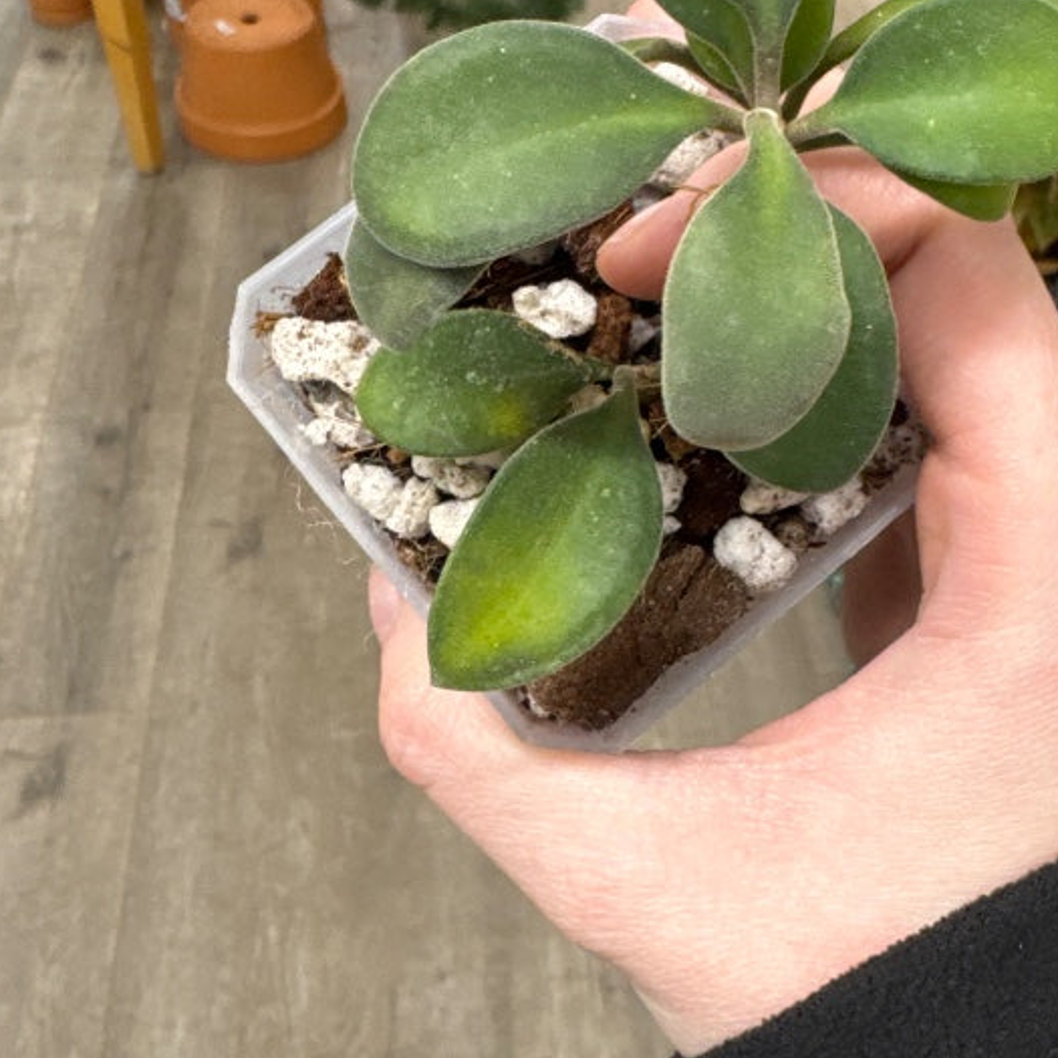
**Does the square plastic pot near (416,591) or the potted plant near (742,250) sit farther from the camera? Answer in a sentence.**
Between the square plastic pot near (416,591) and the potted plant near (742,250), the greater distance from the camera belongs to the square plastic pot.

